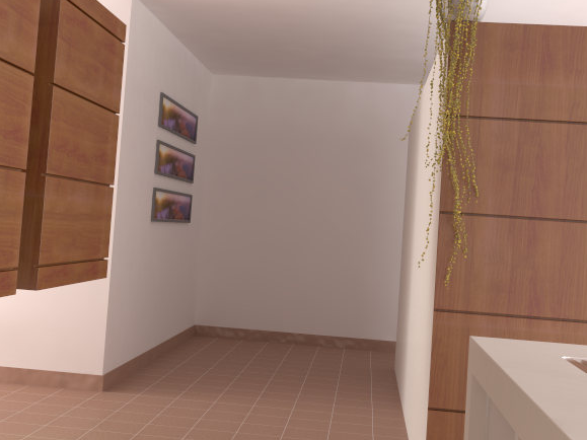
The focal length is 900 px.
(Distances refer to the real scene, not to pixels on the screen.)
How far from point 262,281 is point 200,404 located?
3145 mm

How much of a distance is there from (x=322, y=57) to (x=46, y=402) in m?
3.64

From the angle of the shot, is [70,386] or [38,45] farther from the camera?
[70,386]

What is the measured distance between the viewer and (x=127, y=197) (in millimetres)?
5839

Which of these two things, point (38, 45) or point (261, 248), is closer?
point (38, 45)

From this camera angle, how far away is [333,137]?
849 centimetres

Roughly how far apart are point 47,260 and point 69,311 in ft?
7.54

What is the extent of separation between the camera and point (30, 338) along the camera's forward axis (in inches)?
221

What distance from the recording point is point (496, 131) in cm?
371

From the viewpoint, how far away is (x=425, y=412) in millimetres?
3861

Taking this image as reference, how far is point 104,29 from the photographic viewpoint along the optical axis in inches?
153

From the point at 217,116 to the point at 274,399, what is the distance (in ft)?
11.8

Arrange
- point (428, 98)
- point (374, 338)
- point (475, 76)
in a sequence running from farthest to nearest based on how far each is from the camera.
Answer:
point (374, 338), point (428, 98), point (475, 76)

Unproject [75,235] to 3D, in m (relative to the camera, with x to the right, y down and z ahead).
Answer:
(-0.90, 0.06, 3.71)

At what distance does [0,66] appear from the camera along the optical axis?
2827mm

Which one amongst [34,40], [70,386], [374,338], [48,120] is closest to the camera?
[34,40]

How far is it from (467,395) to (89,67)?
2.03 m

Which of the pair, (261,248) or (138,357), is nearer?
(138,357)

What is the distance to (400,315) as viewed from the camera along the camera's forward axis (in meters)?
6.78

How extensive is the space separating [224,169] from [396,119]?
1.70 meters

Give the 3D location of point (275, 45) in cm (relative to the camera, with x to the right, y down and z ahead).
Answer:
(-14, -137, 697)

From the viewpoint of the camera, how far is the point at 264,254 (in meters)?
8.53

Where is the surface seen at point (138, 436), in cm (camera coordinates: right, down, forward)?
(-78, 108, 454)
